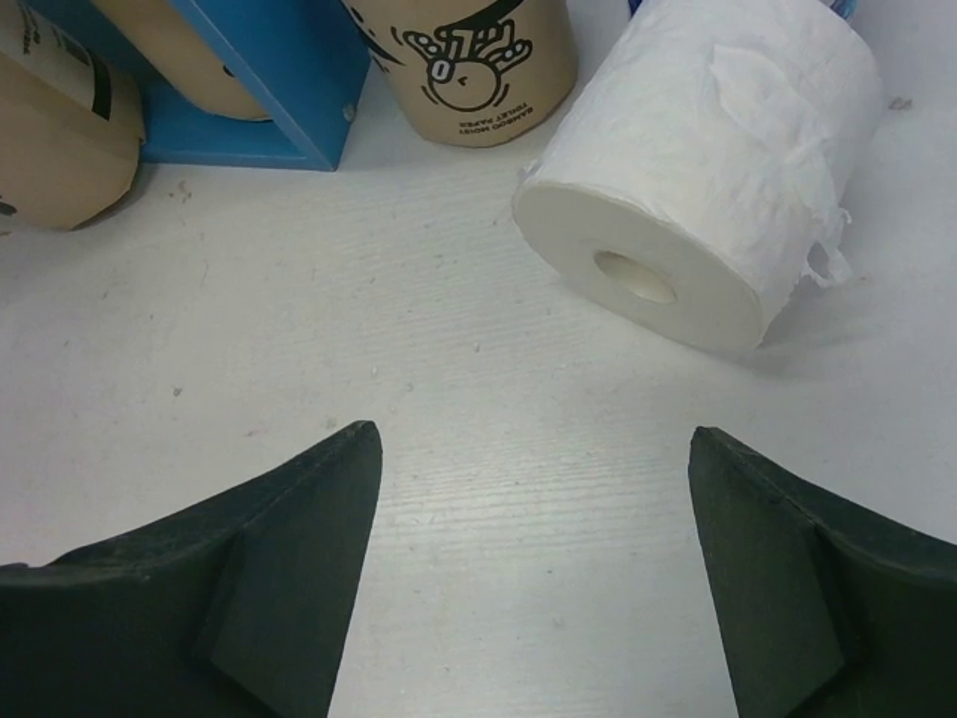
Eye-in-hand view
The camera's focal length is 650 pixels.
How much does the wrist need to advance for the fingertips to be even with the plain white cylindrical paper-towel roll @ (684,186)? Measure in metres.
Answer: 0.090 meters.
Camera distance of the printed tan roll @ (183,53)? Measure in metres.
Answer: 0.329 meters.
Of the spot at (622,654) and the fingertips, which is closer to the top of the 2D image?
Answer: The fingertips.
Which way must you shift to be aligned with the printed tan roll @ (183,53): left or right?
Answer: Left.
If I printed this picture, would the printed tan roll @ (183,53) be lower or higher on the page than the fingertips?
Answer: Higher.
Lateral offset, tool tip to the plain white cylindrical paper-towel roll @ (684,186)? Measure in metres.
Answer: Right by 0.047 meters.
